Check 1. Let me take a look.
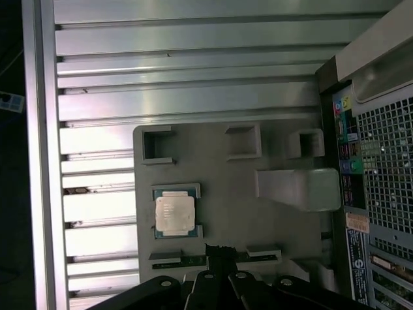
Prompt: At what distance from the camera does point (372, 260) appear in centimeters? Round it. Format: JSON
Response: {"result_cm": 28}

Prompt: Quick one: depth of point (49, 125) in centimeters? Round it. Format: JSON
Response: {"result_cm": 30}

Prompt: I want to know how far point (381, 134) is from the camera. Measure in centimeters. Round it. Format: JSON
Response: {"result_cm": 24}

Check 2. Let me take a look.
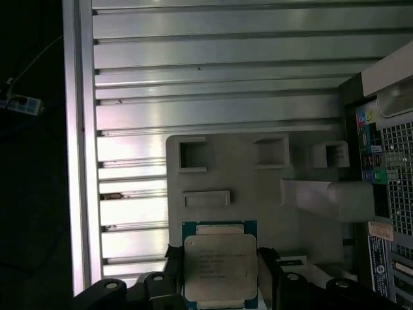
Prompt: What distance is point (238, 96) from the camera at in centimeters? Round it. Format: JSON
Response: {"result_cm": 34}

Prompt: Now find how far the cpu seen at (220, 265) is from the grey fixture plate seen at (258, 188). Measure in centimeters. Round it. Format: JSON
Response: {"result_cm": 18}

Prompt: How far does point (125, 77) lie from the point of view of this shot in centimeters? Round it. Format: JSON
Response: {"result_cm": 33}

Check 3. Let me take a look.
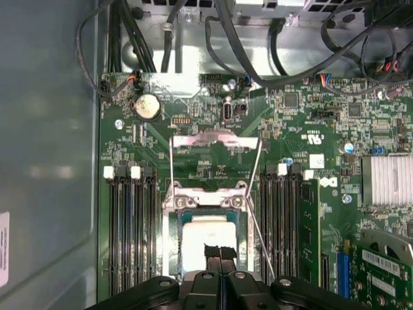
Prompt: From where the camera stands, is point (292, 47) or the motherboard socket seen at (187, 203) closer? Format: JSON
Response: {"result": "motherboard socket seen at (187, 203)"}

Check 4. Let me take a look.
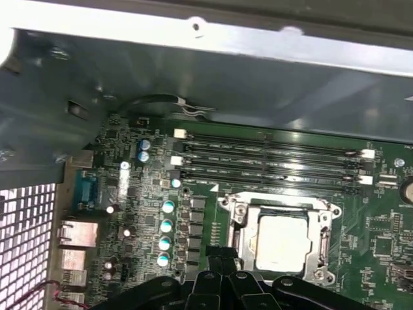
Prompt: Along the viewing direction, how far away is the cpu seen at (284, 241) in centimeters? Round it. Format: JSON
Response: {"result_cm": 21}

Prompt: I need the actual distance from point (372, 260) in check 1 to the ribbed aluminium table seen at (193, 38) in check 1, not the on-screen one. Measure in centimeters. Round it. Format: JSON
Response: {"result_cm": 33}

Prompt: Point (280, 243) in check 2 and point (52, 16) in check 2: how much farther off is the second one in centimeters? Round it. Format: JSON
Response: {"result_cm": 84}

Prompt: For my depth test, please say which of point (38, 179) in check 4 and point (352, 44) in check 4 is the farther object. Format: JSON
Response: {"result": "point (38, 179) in check 4"}

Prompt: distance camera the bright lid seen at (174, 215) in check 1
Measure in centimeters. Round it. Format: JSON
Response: {"result_cm": 29}

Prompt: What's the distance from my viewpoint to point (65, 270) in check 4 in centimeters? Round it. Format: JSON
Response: {"result_cm": 19}

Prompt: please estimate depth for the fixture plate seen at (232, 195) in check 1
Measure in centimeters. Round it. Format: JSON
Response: {"result_cm": 31}

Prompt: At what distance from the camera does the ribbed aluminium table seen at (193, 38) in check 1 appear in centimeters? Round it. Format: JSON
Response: {"result_cm": 32}

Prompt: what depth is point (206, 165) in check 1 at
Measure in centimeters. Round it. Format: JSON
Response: {"result_cm": 31}

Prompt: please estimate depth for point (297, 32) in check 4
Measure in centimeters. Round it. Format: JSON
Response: {"result_cm": 6}

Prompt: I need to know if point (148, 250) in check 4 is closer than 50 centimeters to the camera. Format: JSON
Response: {"result": true}

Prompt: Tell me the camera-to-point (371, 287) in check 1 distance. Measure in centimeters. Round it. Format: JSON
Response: {"result_cm": 29}

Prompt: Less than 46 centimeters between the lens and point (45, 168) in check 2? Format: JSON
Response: {"result": false}

